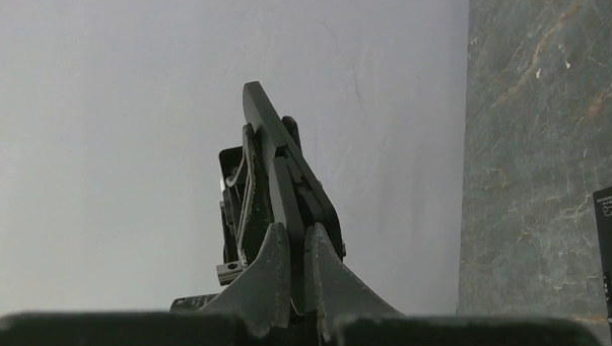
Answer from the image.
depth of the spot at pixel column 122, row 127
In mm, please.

Somewhere near 681 mm.

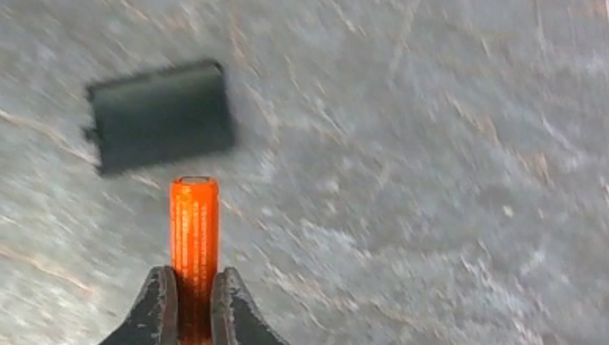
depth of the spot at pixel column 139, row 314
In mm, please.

Somewhere near 108 mm.

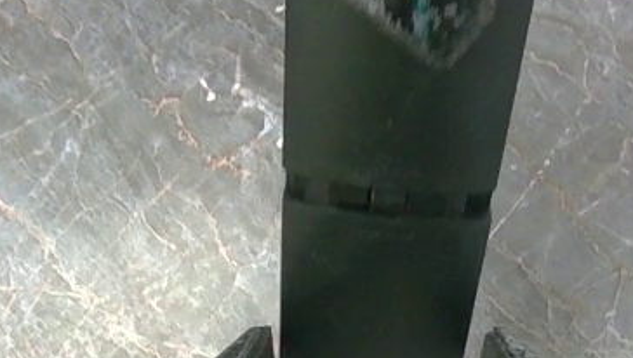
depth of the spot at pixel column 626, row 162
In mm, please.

Somewhere near 268 mm.

